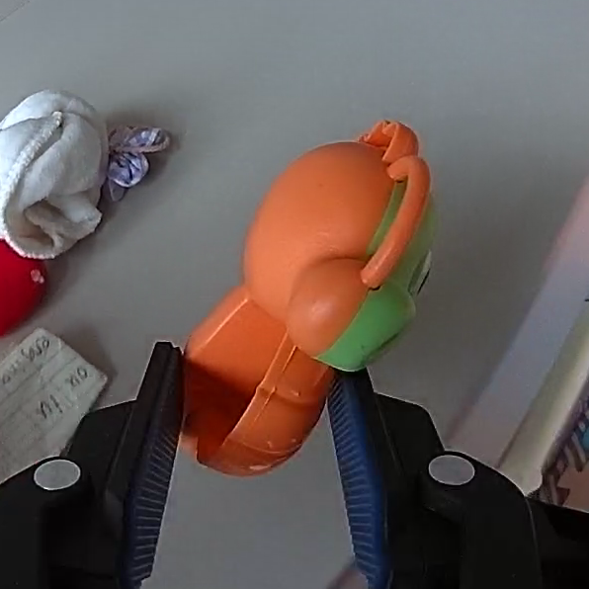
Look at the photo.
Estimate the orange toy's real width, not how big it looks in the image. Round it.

1 inch wide.

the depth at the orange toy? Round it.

Maybe 4 inches.

